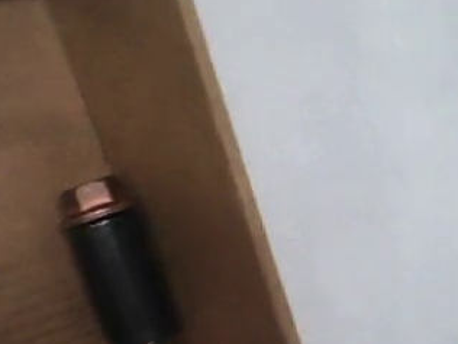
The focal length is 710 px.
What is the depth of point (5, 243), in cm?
17.3
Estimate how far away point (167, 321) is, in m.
0.173
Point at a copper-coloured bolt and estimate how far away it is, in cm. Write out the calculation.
Pixel: (103, 224)
Opposite edges: (103, 330), (173, 302)
Apparent span = sqrt((173 - 103)^2 + (330 - 302)^2) = 75 px
Real span: about 1.8 cm
Depth = focal length * real span / apparent span = 710 * 1.8 / 75 = 17.0 cm
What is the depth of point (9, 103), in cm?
17.6
